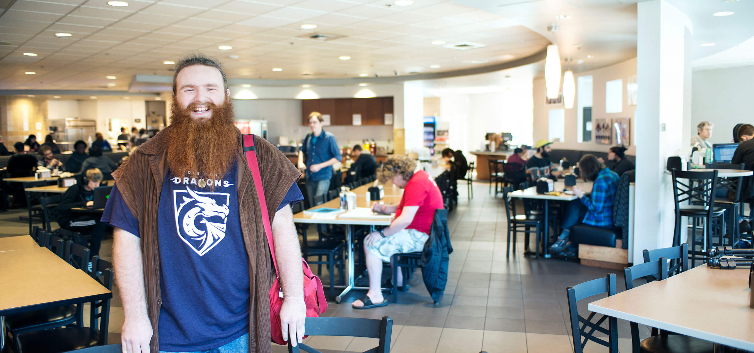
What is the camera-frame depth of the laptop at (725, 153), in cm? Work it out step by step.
Edge pixels: (712, 145), (738, 145)
Physical size across the view ≈ 33.8 cm
Apparent size = 738 - 712 = 26 px
Focal length ≈ 510 px
Distance = focal length × physical size / apparent size = 510 × 33.8 / 26 = 663.0 cm
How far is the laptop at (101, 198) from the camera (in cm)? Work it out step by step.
Edge pixels: (102, 186), (102, 208)
Physical size across the view ≈ 22.9 cm
Apparent size = 208 - 186 = 22 px
Distance = focal length × physical size / apparent size = 510 × 22.9 / 22 = 530.9 cm
